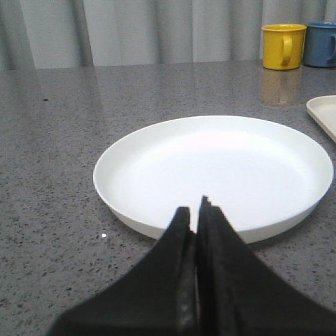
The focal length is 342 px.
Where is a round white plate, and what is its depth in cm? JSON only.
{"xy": [213, 171], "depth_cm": 29.2}
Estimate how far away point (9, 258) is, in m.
0.209
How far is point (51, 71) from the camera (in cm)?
66.2
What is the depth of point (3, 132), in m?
0.392
